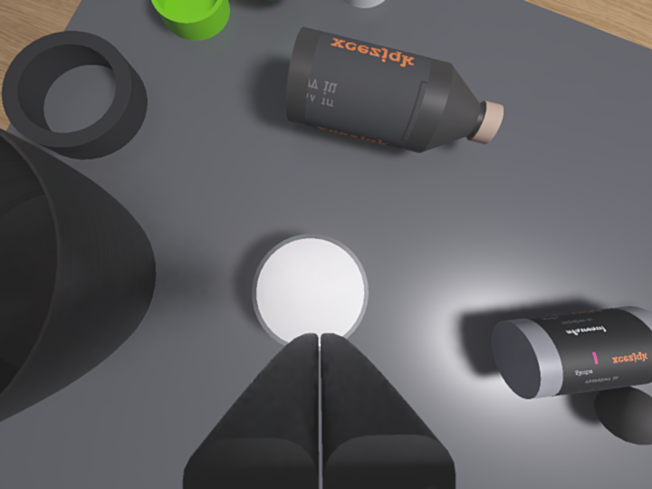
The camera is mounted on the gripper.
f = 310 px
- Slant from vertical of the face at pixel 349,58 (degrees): 90
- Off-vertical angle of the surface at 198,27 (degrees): 1
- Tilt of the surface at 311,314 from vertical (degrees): 90
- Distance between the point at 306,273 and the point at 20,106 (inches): 10.3
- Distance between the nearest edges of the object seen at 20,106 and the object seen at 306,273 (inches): 6.3
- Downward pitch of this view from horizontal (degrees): 82
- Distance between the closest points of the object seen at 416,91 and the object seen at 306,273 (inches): 3.3
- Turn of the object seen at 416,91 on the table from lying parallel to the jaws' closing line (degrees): 14
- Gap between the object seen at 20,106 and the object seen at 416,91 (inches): 5.0
